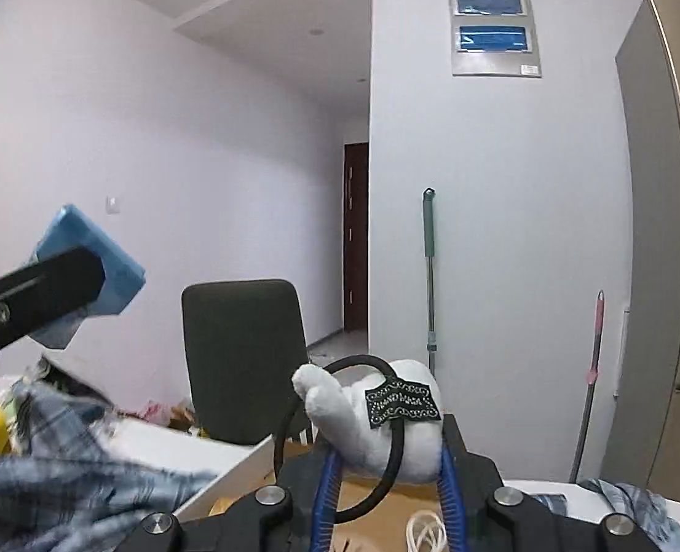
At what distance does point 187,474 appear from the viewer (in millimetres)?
360

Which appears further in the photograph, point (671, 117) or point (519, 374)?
point (519, 374)

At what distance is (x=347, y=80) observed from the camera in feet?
9.948

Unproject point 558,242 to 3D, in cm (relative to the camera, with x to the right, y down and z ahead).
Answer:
(72.2, -13.2, 111.2)

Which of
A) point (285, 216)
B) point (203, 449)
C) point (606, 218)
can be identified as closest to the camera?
point (203, 449)

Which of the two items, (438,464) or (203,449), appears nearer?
(438,464)

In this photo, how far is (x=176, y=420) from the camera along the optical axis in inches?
69.27

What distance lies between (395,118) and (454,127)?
0.720 ft

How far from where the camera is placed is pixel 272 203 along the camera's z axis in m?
3.054

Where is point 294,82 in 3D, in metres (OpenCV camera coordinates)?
(-0.444, -1.734, 3.045)

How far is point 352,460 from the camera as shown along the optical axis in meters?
0.100

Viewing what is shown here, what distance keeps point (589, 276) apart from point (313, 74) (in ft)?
9.035

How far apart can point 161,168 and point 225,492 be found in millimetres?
2062

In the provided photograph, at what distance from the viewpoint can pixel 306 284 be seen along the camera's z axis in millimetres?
3604

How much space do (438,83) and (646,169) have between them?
30.84 inches

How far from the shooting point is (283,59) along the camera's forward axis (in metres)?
2.585

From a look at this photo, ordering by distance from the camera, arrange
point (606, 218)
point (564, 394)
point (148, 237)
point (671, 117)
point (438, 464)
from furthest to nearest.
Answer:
point (148, 237), point (564, 394), point (606, 218), point (671, 117), point (438, 464)

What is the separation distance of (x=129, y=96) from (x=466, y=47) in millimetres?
1663

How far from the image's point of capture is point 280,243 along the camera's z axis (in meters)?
3.186

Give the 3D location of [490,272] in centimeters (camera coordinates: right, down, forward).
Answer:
(51.0, -2.0, 121.6)

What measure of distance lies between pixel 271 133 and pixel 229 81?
65.1 centimetres

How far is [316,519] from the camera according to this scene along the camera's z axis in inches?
2.77

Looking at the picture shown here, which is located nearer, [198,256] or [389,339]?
[389,339]
